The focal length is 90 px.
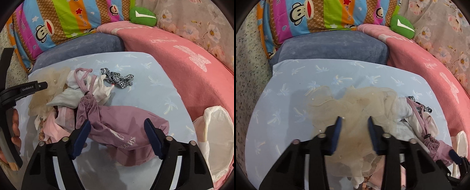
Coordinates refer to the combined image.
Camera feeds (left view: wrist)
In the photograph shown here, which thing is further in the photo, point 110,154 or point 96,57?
point 96,57

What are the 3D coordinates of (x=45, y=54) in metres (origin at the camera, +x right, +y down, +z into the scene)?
(-0.594, -0.359, 0.499)

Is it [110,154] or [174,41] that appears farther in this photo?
[174,41]

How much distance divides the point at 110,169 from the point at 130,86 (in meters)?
0.195

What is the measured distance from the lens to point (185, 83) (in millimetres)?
301

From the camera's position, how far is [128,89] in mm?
226

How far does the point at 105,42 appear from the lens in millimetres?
557

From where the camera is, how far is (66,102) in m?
0.138

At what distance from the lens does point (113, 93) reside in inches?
8.69

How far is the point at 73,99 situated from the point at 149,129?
0.455 ft

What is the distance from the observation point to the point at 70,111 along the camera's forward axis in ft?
0.451

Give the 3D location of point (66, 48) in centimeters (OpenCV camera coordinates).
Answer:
(-38.2, -37.2, 51.8)

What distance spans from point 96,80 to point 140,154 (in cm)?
15.7

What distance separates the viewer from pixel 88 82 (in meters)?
0.182

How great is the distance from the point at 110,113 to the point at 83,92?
0.098 m

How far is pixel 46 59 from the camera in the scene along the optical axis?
1.362 ft

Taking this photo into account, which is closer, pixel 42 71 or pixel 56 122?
pixel 56 122

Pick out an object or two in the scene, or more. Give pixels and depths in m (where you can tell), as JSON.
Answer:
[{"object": "pink blanket", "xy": [183, 65], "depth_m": 0.282}, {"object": "white plastic bag", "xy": [216, 139]}, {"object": "leopard-print band", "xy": [117, 79]}, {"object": "purple drawstring pouch", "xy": [124, 131], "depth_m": 0.121}]
